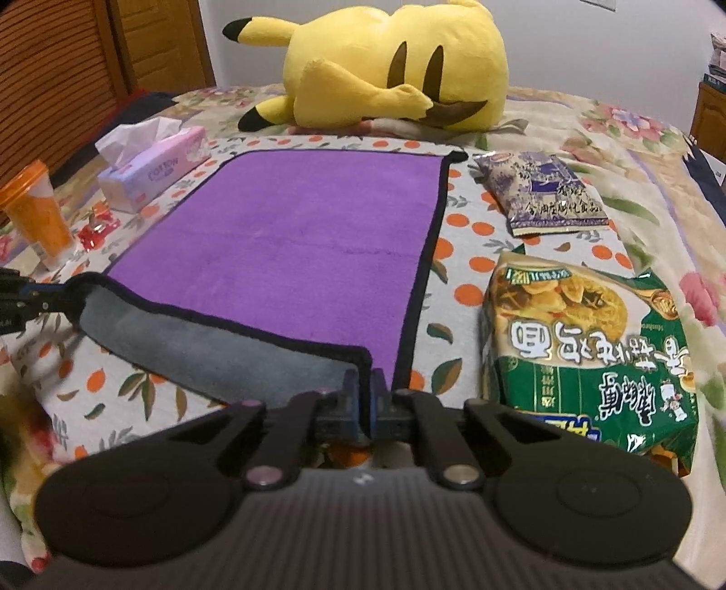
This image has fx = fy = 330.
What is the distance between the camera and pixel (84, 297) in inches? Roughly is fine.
approx. 8 inches
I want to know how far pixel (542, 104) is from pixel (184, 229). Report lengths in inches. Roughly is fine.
approx. 28 inches
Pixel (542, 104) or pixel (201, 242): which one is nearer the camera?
pixel (201, 242)
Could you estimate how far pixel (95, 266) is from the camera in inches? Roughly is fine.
approx. 11 inches
